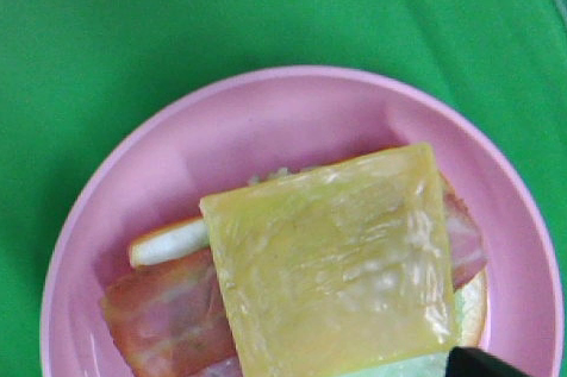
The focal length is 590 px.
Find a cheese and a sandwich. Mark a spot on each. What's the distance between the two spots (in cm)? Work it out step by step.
Cheese: pixel (332, 252), depth: about 22.0 cm
Sandwich: pixel (300, 310), depth: about 22.1 cm
Difference in the image plane: about 2.5 cm
Depth difference = 22.1 - 22.0 = 0.1 cm
Straight-line distance = sqrt(difference in the image plane^2 + depth difference^2) = sqrt(2.5^2 + 0.1^2) = 2.5 cm
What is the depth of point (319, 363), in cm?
22.6
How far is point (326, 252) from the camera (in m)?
0.220
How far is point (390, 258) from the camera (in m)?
0.223
